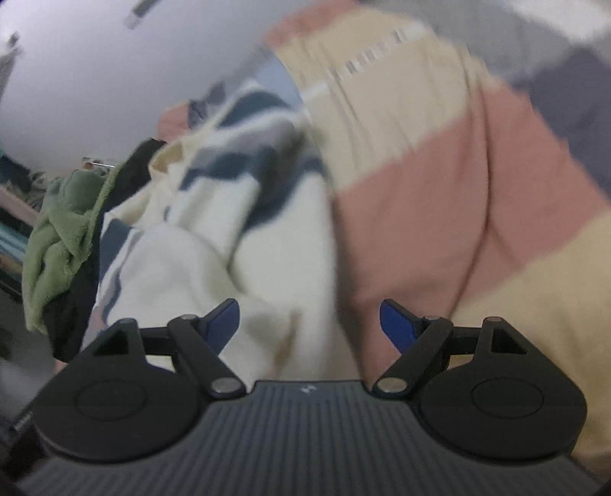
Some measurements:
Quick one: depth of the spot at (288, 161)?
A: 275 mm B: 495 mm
A

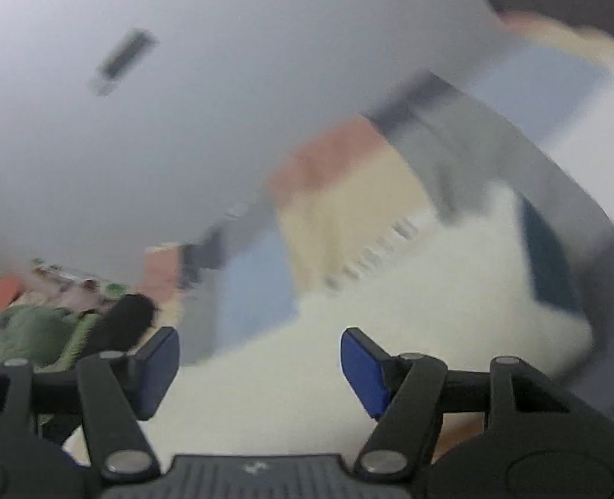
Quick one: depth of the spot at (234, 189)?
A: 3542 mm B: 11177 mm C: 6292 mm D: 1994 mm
D

